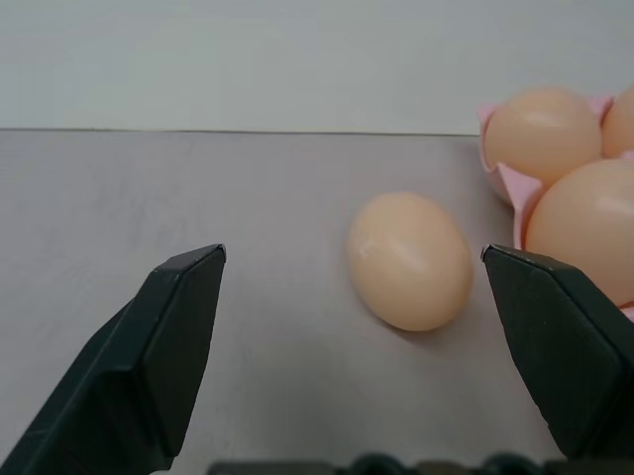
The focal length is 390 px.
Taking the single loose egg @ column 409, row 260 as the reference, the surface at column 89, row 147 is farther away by 7.1cm.
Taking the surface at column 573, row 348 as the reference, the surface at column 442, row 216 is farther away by 6.3cm.
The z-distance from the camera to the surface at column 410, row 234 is 12.3cm.
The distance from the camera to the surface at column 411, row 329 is 13.2cm.
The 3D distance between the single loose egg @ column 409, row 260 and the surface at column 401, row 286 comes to 0.8cm.
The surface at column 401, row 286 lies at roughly 12.3cm from the camera.
